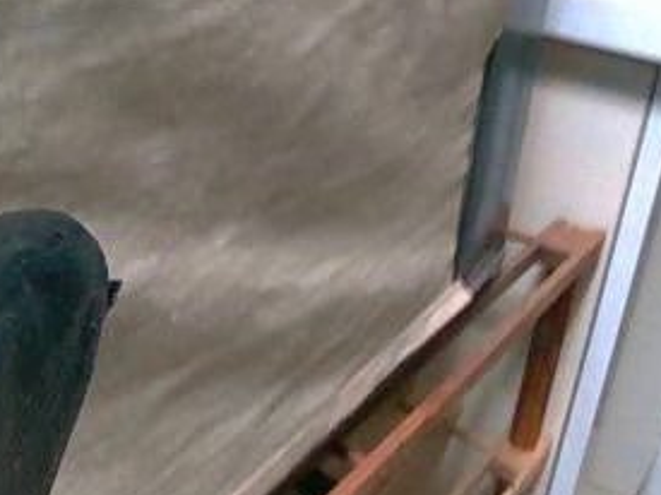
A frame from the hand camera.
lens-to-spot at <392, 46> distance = 14.0 in
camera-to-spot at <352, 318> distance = 16.1 in
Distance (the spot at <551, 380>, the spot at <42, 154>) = 20.9 in
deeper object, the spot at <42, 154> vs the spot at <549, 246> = The spot at <549, 246>
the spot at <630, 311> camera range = 28.4 in
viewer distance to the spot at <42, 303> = 3.3 in
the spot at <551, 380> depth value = 27.8 in
